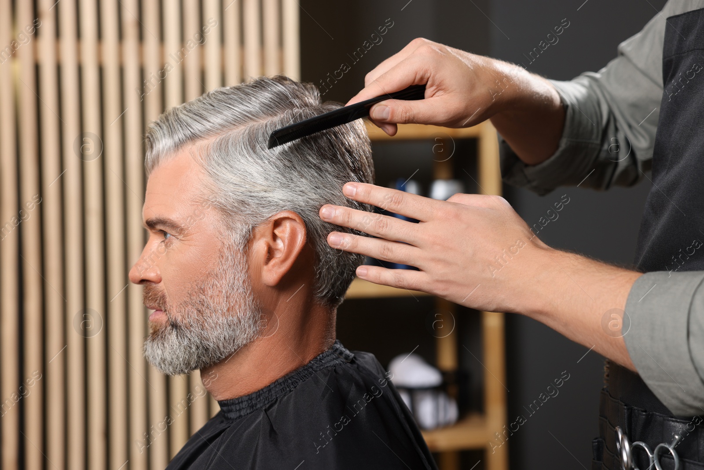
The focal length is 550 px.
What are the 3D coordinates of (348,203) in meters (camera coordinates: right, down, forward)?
(-0.01, -0.06, 1.12)

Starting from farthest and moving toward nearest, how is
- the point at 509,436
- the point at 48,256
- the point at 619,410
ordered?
the point at 509,436, the point at 48,256, the point at 619,410

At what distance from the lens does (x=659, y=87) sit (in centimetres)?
127

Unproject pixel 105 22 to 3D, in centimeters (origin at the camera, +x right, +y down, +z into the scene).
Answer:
(-89, -77, 200)

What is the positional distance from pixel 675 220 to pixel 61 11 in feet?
6.80

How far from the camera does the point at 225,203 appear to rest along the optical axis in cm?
106

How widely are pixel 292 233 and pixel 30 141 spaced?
1434 millimetres

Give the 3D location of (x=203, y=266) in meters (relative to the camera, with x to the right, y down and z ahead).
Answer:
(-0.28, 0.06, 1.06)

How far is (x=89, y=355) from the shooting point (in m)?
2.06

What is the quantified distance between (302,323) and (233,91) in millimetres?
500

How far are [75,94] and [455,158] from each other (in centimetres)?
148

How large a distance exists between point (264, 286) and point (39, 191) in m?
1.41

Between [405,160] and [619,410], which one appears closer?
[619,410]

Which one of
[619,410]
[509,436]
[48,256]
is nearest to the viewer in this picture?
[619,410]

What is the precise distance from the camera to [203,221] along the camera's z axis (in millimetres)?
1058

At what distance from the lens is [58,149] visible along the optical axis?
2027 millimetres

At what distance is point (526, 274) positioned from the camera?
0.76 metres

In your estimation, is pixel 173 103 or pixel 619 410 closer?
pixel 619 410

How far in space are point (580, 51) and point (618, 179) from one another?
1154 mm

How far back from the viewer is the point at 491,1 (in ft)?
7.66

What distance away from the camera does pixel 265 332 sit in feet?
3.57

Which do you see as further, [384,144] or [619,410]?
[384,144]

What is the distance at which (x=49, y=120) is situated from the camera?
201 centimetres
